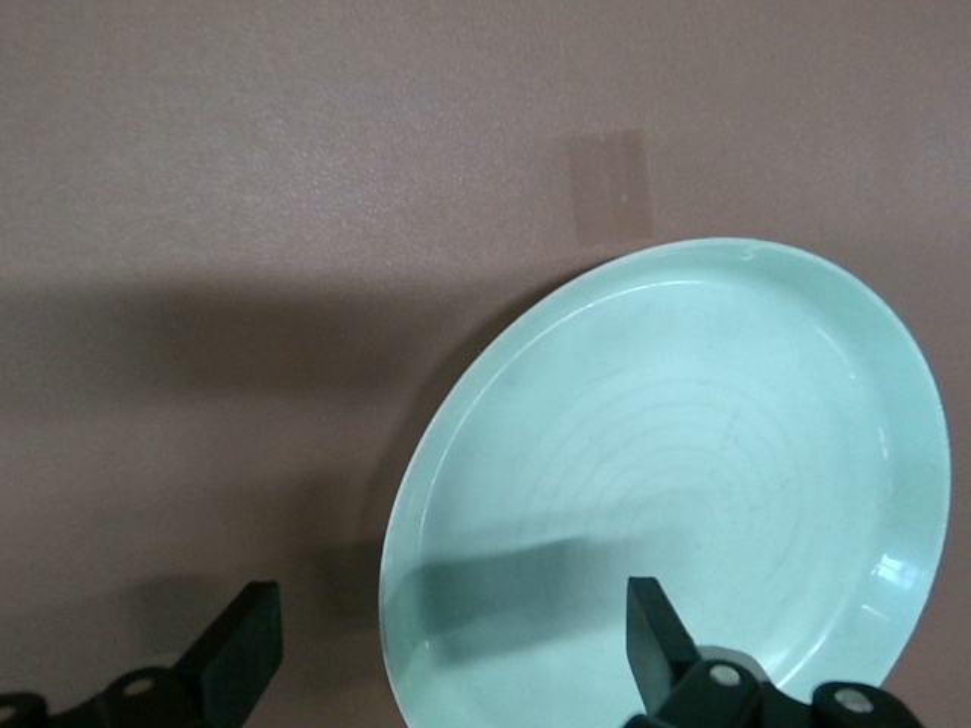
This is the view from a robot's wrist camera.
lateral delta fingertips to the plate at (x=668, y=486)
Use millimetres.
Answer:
65mm right
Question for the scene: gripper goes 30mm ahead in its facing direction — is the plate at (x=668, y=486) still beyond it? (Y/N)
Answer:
N
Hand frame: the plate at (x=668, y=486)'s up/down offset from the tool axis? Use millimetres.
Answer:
26mm up
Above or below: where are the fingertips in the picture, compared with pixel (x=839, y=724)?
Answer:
above
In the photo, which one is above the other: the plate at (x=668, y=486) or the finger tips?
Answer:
the plate at (x=668, y=486)
